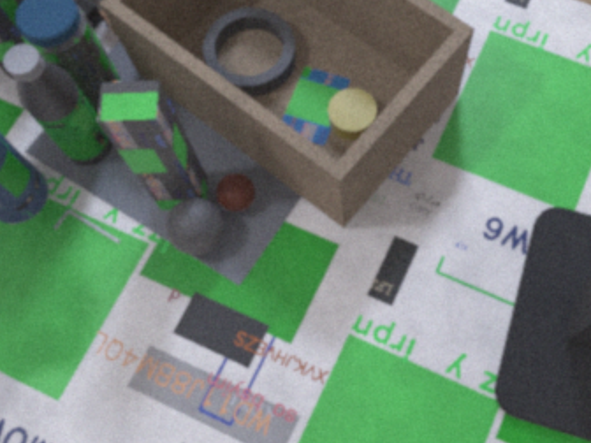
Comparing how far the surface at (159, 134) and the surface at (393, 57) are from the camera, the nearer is the surface at (159, 134).
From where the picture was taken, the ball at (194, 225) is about 690 mm away.
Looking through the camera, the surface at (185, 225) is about 690 mm away.
